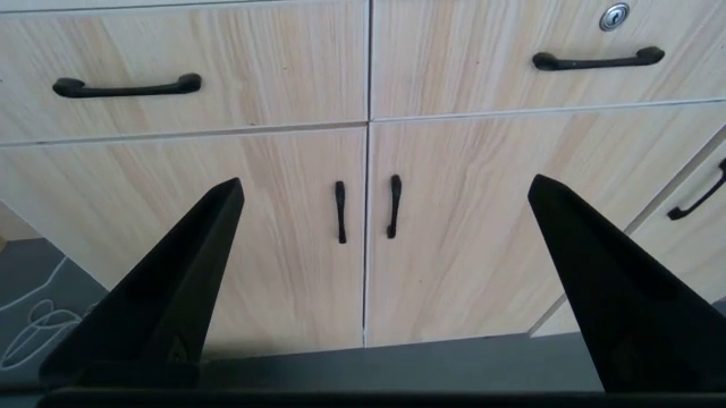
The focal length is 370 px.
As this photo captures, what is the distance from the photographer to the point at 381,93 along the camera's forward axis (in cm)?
40.5

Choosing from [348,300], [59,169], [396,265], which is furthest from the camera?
[348,300]

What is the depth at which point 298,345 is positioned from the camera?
106.1cm

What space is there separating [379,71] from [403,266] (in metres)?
0.463

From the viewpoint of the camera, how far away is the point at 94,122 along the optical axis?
388 millimetres

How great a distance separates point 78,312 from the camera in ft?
3.554

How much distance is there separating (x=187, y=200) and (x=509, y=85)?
436 millimetres

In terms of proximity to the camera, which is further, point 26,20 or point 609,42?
point 609,42

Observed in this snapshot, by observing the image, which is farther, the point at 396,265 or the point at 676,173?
the point at 396,265

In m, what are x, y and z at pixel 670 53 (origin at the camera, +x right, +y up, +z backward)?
(0.345, 0.170, -0.413)

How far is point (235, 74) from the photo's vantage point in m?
0.361

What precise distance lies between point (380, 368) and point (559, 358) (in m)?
0.468

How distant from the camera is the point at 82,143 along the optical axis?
0.412m

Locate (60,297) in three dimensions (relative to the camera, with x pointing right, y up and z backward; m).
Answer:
(-0.884, -0.271, -1.103)

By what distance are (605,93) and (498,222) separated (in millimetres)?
276

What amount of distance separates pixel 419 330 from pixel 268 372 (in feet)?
1.359

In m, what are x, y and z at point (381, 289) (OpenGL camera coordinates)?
(0.046, -0.183, -0.816)

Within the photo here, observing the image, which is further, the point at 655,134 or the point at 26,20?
the point at 655,134

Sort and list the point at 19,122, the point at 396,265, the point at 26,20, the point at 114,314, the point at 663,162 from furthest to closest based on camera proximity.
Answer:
1. the point at 396,265
2. the point at 663,162
3. the point at 19,122
4. the point at 26,20
5. the point at 114,314

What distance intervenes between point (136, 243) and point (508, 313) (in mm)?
838

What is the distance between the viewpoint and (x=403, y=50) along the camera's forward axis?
0.366 metres

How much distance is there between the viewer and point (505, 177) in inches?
22.05

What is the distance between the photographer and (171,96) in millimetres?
373
